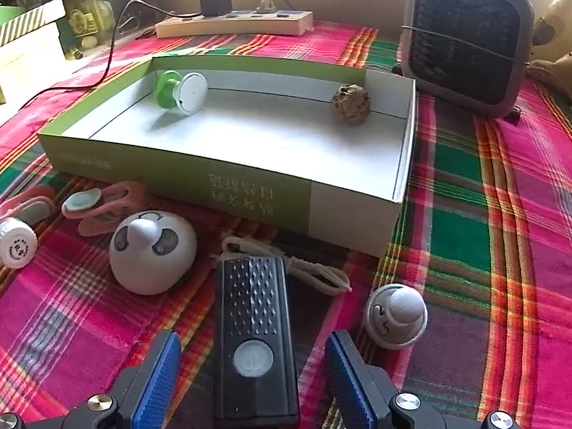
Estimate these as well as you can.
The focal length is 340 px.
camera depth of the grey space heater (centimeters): 18
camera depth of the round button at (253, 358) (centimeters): 10
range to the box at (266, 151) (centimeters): 21
